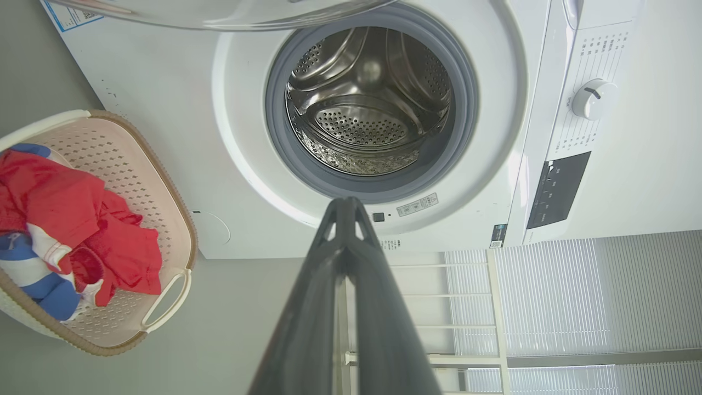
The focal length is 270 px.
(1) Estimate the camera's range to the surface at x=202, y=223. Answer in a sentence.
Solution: Along the camera's viewing axis, the surface at x=202, y=223 is 0.604 m out.
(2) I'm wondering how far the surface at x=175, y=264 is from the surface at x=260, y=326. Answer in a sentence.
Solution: The actual distance between the surface at x=260, y=326 and the surface at x=175, y=264 is close to 0.601 m.
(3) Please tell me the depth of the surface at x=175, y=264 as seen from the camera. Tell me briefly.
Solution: The depth of the surface at x=175, y=264 is 0.477 m.
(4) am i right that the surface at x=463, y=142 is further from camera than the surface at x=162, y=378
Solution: Nope
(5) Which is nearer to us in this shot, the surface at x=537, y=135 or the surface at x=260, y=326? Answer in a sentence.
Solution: Of the surface at x=537, y=135 and the surface at x=260, y=326, nearest the camera position is the surface at x=537, y=135.
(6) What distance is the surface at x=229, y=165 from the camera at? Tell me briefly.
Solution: The surface at x=229, y=165 is at a depth of 0.505 m.
